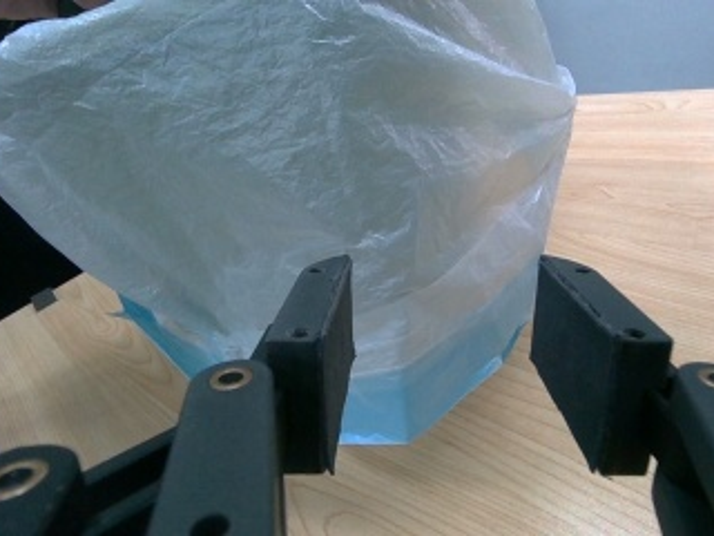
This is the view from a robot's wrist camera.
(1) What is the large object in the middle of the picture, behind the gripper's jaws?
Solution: a plastic bag
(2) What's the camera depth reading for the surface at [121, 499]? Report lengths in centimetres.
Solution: 6.6
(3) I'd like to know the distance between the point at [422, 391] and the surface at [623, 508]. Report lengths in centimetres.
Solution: 8.8
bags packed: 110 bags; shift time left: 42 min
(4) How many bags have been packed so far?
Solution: 110 bags have been packed so far.
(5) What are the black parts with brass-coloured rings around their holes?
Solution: parts of the gripper
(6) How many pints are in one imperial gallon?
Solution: eight pints
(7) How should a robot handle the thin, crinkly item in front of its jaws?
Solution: Pinch a fold of the plastic gently and lift slowly so it doesn't tear.
